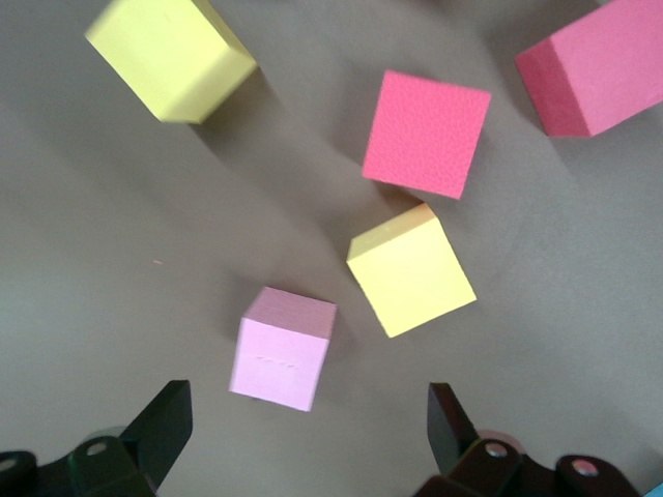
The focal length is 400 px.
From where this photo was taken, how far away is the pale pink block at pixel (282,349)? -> About 279 mm
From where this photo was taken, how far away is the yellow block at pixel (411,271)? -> About 251 mm
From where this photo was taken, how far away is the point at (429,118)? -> About 224 mm
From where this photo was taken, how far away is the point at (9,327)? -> About 369 mm
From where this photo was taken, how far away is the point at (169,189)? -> About 315 mm
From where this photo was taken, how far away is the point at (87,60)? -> About 294 mm
